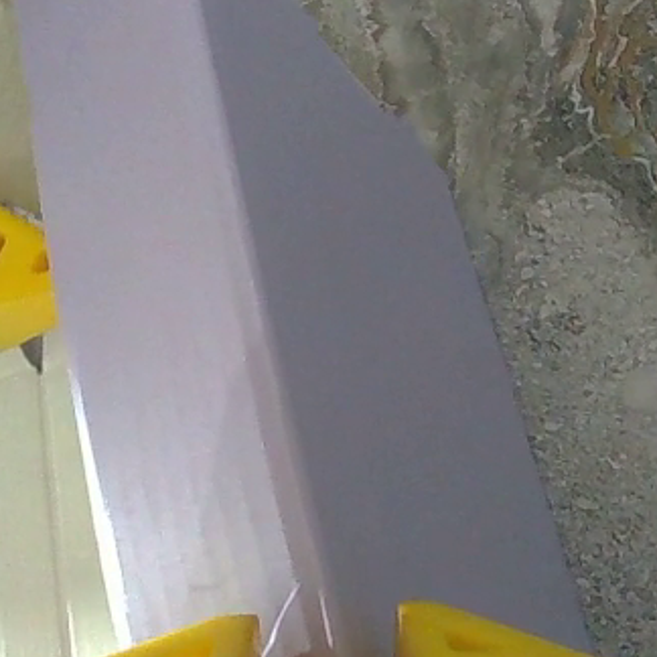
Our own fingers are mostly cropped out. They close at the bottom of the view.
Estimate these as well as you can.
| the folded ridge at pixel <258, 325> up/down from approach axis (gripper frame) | 1 in up |
